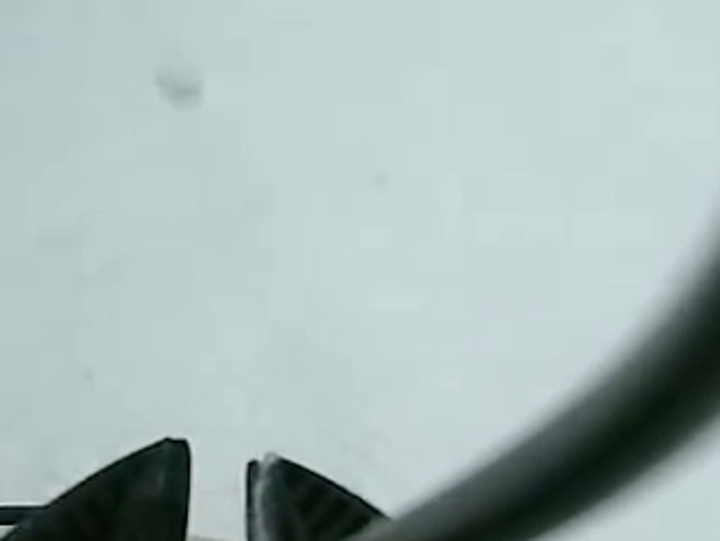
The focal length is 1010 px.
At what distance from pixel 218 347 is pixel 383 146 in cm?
9.6

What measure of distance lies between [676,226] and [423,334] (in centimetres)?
8.9

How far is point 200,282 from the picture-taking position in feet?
1.052

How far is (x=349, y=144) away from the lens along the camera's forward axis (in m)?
0.355

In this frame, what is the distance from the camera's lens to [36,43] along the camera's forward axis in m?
0.381

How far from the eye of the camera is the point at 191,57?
379 millimetres

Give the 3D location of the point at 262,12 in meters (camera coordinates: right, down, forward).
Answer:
(-0.038, -0.099, 0.393)

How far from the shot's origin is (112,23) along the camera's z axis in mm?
388

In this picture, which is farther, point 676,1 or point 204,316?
point 676,1

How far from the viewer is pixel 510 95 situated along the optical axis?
1.210ft

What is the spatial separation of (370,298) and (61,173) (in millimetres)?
119

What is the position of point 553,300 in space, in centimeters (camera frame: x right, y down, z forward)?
(5.9, 0.9, 31.9)

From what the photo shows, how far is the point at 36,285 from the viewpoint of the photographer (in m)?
0.320

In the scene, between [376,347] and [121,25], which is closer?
[376,347]

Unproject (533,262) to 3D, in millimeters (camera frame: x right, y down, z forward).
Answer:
(54, -2, 327)

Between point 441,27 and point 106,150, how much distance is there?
13.3 centimetres

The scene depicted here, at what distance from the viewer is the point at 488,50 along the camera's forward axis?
0.381 meters

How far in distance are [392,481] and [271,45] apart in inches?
7.05

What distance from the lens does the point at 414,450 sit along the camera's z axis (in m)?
0.289

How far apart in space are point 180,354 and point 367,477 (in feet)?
0.227
